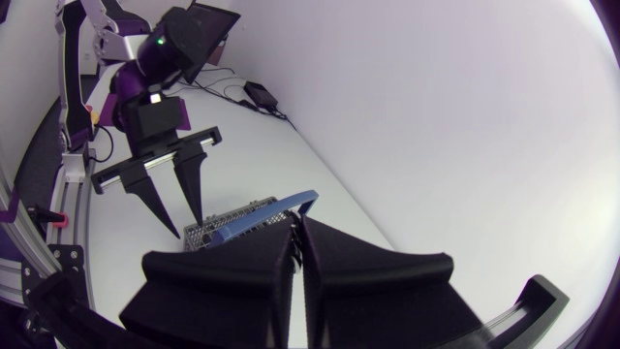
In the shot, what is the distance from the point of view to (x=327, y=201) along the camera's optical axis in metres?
0.772

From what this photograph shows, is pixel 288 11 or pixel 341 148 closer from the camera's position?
pixel 341 148

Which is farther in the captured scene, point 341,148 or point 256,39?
point 256,39

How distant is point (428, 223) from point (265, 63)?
1336 mm

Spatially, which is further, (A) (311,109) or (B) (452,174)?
(A) (311,109)

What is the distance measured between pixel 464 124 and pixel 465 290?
0.570 metres

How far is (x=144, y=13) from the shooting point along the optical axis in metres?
1.517

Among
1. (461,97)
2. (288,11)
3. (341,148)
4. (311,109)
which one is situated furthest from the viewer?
(288,11)

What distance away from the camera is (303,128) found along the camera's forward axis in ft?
3.634

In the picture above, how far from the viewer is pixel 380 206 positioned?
794 millimetres

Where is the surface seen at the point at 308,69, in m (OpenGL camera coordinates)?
(0.038, 0.492, -1.082)

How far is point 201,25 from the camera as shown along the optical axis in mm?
874

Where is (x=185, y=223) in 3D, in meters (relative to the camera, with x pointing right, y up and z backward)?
(-0.256, -0.133, -0.428)

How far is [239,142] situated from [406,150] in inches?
23.92

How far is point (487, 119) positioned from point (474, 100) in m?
0.078

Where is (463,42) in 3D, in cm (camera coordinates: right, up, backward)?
(56.5, 42.2, -52.3)

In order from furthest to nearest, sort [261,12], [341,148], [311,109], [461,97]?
[261,12], [311,109], [341,148], [461,97]

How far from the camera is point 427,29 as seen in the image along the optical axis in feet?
2.029

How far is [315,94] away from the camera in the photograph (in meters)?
1.049

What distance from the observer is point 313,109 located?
1057 millimetres

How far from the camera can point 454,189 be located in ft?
1.931

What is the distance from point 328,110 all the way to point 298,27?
0.605 metres

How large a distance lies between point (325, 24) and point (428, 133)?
77.6 cm
